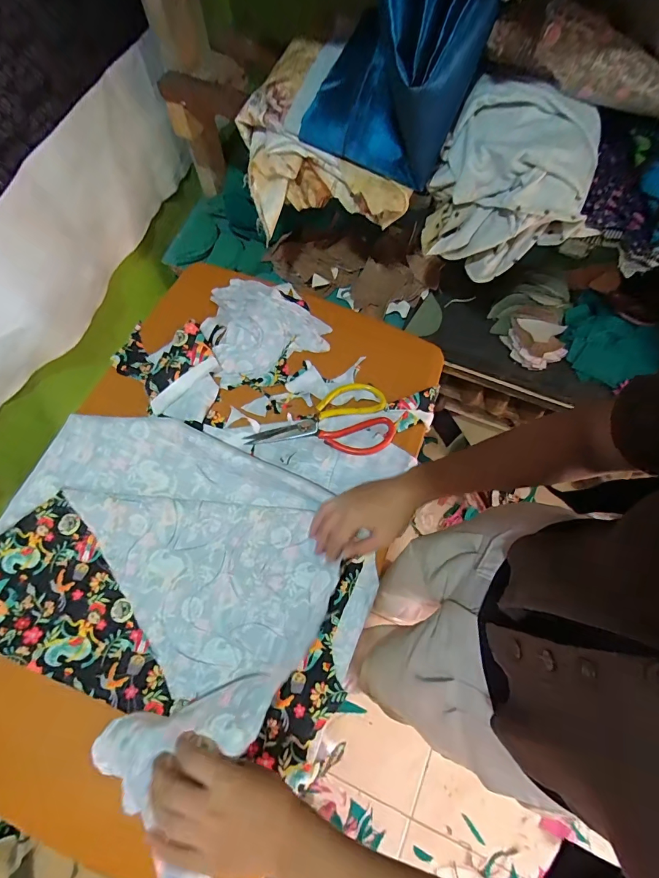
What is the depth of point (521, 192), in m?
0.447
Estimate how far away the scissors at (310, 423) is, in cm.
57.1
